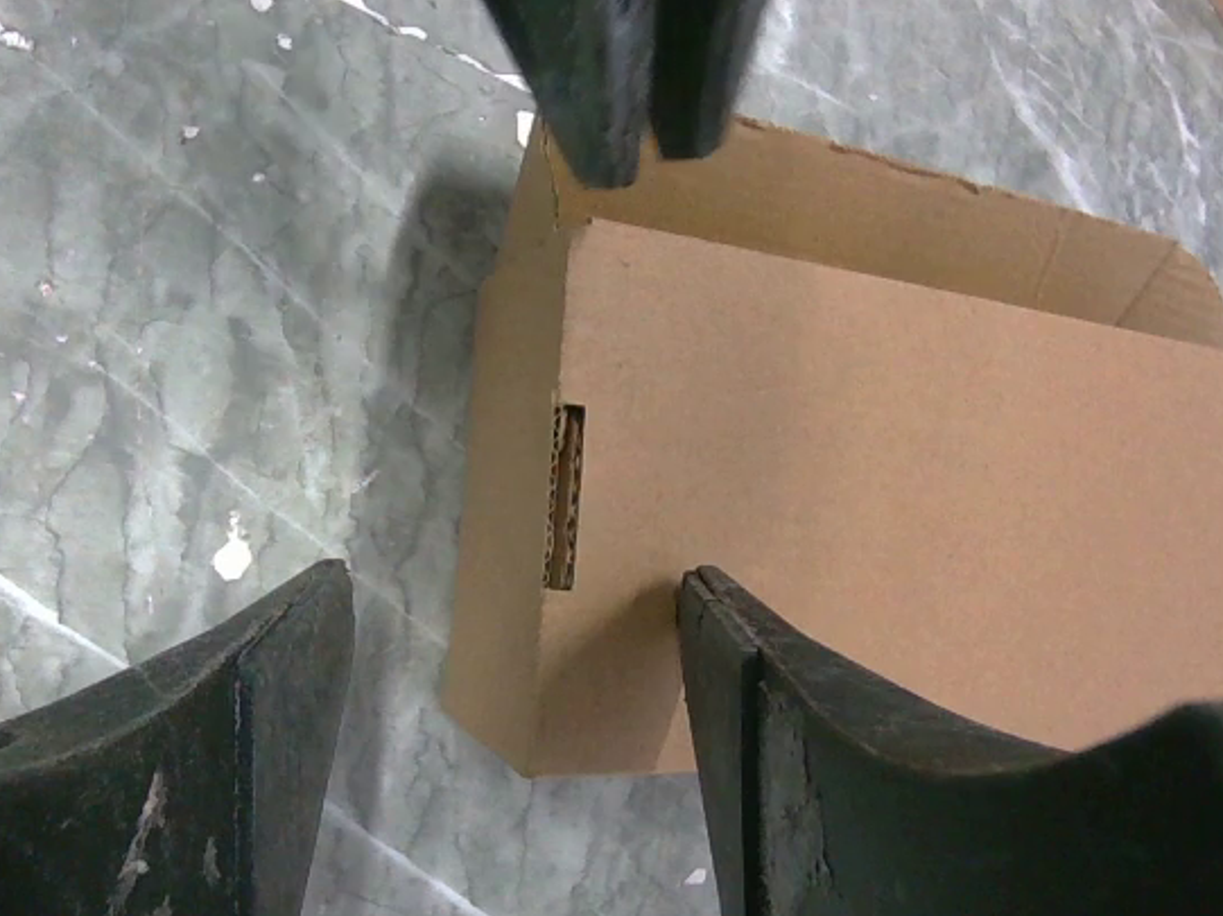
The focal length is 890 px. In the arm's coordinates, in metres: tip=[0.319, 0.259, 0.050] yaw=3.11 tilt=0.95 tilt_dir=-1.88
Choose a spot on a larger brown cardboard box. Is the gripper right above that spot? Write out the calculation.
Larger brown cardboard box: at (749, 365)
Going straight down, the gripper lands at: (529, 573)
Gap right in the image ≈ 0.037 m
Gap up in the image ≈ 0.036 m
Image right, in the arm's axes = (cos(yaw), sin(yaw)) = (cos(3.11), sin(3.11)) = (-1.000, 0.032)
Image up, in the arm's axes = (-sin(yaw), cos(yaw)) = (-0.032, -1.000)
Move = gap right · image right + gap up · image up = 0.037 · (-1.000, 0.032) + 0.036 · (-0.032, -1.000) = (-0.038, -0.035) m
Goal = tip + move = (0.319, 0.259) + (-0.038, -0.035) = (0.281, 0.224) m
Length of the move = √((-0.038)² + (-0.035)²) = 0.052 m
Lined up (within 0.02 m)? 0.052 ≥ 0.02, so no
